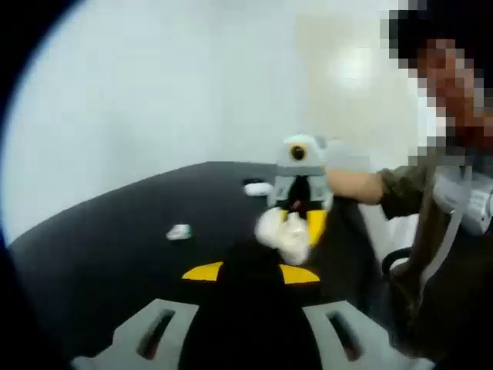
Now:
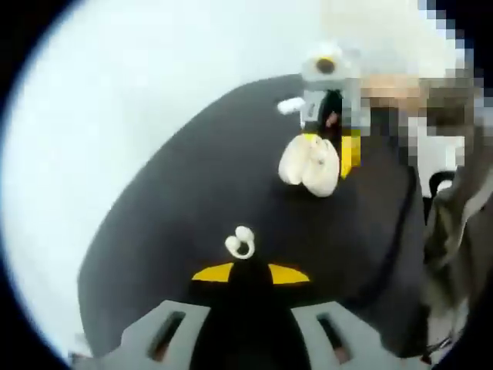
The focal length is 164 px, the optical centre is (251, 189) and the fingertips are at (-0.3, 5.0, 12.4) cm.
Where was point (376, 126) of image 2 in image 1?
[336, 211]
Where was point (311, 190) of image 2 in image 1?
[284, 257]
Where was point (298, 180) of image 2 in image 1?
[274, 245]
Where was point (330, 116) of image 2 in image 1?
[296, 201]
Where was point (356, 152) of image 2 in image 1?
[320, 231]
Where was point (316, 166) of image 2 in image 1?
[291, 236]
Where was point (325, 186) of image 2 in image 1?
[294, 256]
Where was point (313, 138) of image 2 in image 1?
[286, 213]
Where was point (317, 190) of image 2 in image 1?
[290, 258]
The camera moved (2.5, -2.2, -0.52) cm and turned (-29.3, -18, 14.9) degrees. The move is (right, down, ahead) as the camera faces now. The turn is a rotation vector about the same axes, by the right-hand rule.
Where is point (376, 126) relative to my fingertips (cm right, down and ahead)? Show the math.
Match in image 1: (336, 211)
Lens distortion: too large to triangulate
Depth ≈ 18.6 cm
Right of the camera ≈ 19.6 cm
Down from the camera ≈ -10.0 cm
From the fingertips = (right, down, depth) - fingertips = (19.6, -10.0, 18.6) - (-0.3, 5.0, 12.4) = (19.9, -15.0, 6.2) cm
Between the fingers? no
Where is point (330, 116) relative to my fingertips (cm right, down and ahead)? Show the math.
Match in image 1: (296, 201)
Lens distortion: too large to triangulate
Depth ≈ 20.2 cm
Right of the camera ≈ 11.5 cm
Down from the camera ≈ -10.8 cm
From the fingertips = (right, down, depth) - fingertips = (11.5, -10.8, 20.2) - (-0.3, 5.0, 12.4) = (11.8, -15.8, 7.8) cm
Between the fingers? no
